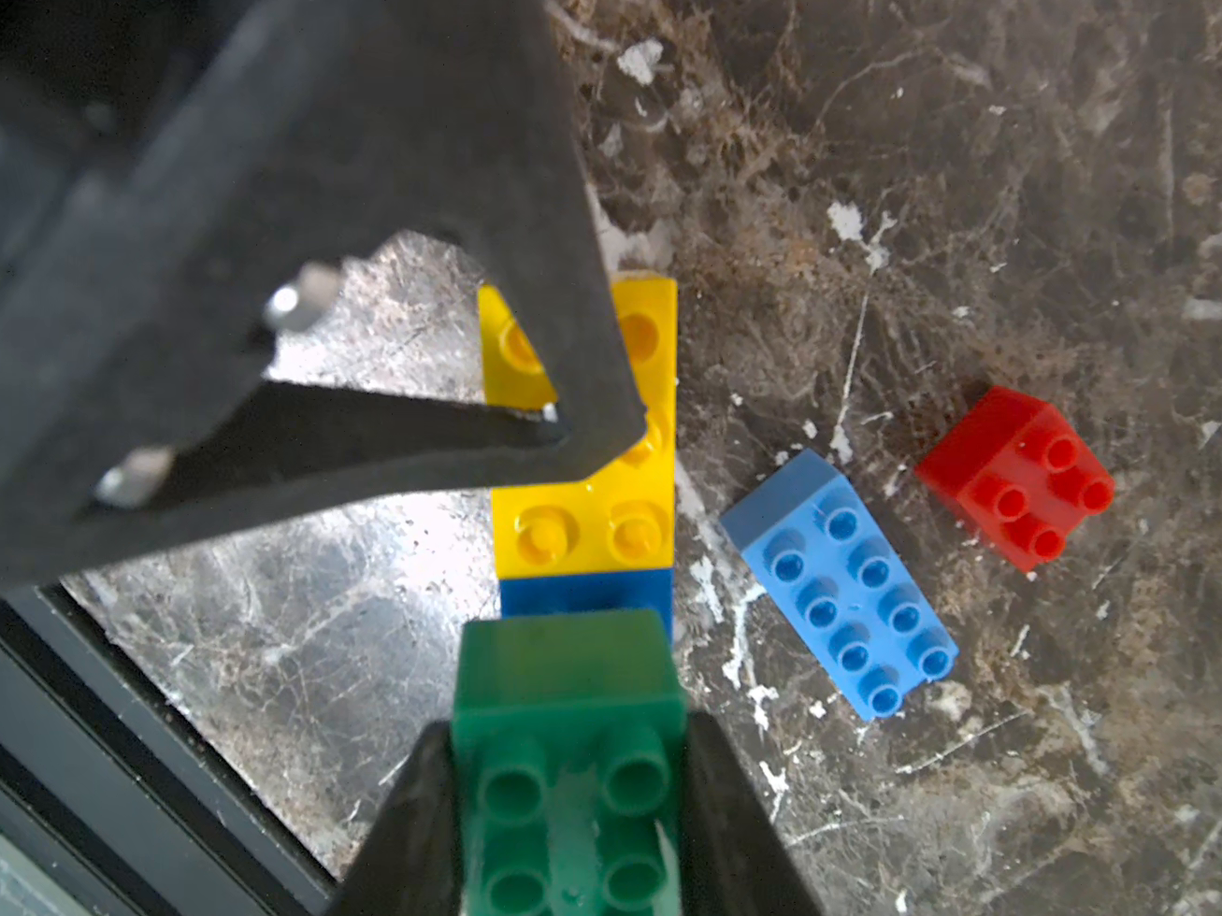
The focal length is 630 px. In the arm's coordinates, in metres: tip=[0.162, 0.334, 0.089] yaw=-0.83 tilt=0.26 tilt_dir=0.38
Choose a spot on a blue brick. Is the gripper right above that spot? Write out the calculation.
Blue brick: pixel (807, 536)
Going straight down, the gripper lands at: (575, 755)
Gap right in the image ≈ 0.064 m
Gap up in the image ≈ 0.005 m
Image right, in the arm's axes = (cos(yaw), sin(yaw)) = (cos(-0.83), sin(-0.83)) = (0.675, -0.738)
Image up, in the arm's axes = (-sin(yaw), cos(yaw)) = (0.738, 0.675)
Move = gap right × image right + gap up × image up = 0.064 × (0.675, -0.738) + 0.005 × (0.738, 0.675) = (0.047, -0.044) m
Target = tip + move = (0.162, 0.334) + (0.047, -0.044) = (0.209, 0.290) m
Length of the move = √(0.047² + (-0.044)²) = 0.064 m
Lined up (within 0.02 m)? 0.064 ≥ 0.02, so no
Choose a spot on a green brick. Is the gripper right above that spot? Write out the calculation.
Green brick: pixel (569, 699)
Going straight down, the gripper lands at: (575, 755)
Gap right in the image ≈ -0.001 m
Gap up in the image ≈ 0.015 m
Image right, in the arm's axes = (cos(yaw), sin(yaw)) = (cos(-0.83), sin(-0.83)) = (0.675, -0.738)
Image up, in the arm's axes = (-sin(yaw), cos(yaw)) = (0.738, 0.675)
Move = gap right × image right + gap up × image up = -0.001 × (0.675, -0.738) + 0.015 × (0.738, 0.675) = (0.010, 0.011) m
Target = tip + move = (0.162, 0.334) + (0.010, 0.011) = (0.172, 0.345) m
Length of the move = √(0.010² + 0.011²) = 0.015 m
Lined up (within 0.02 m)? 0.015 < 0.02, so yes
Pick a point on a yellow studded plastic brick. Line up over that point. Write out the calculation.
Yellow studded plastic brick: pixel (595, 524)
Going straight down, the gripper lands at: (575, 755)
Gap right in the image ≈ 0.005 m
Gap up in the image ≈ 0.028 m
Image right, in the arm's axes = (cos(yaw), sin(yaw)) = (cos(-0.83), sin(-0.83)) = (0.675, -0.738)
Image up, in the arm's axes = (-sin(yaw), cos(yaw)) = (0.738, 0.675)
Move = gap right × image right + gap up × image up = 0.005 × (0.675, -0.738) + 0.028 × (0.738, 0.675) = (0.024, 0.015) m
Target = tip + move = (0.162, 0.334) + (0.024, 0.015) = (0.186, 0.349) m
Length of the move = √(0.024² + 0.015²) = 0.028 m
Lined up already (within 0.02 m)? 0.028 ≥ 0.02, so no
